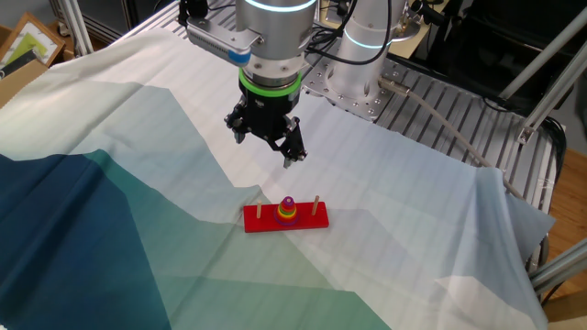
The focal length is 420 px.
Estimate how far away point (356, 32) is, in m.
1.007
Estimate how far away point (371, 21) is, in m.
0.966
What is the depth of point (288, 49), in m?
0.512
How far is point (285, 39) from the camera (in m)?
0.500
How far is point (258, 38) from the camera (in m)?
0.500
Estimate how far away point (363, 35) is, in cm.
99.9
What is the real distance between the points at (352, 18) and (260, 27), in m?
0.575
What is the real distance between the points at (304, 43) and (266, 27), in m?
0.063
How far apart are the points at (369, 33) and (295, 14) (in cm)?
55.8
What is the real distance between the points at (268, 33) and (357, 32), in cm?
57.0
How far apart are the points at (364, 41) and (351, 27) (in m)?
0.048
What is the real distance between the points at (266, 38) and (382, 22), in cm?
55.4
